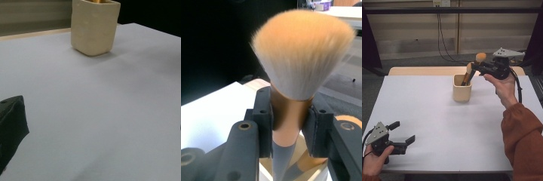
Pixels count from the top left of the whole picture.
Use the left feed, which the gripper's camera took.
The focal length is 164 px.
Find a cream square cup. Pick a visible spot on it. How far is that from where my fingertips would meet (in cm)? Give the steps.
Where the fingertips would meet: at (101, 101), depth ~ 11.4 cm
Cream square cup: at (96, 25), depth ~ 32.1 cm
Forward = object depth - fingertip depth = 32.1 - 11.4 = 20.7 cm
Right of the fingertips ~ 0.7 cm
Down from the fingertips ~ -13.5 cm
Straight-line distance = sqrt(forward**2 + right**2 + down**2) = sqrt(20.7**2 + 0.7**2 + (-13.5)**2) = 24.7 cm
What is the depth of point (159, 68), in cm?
35.7
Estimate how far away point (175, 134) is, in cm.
20.3
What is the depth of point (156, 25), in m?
1.03
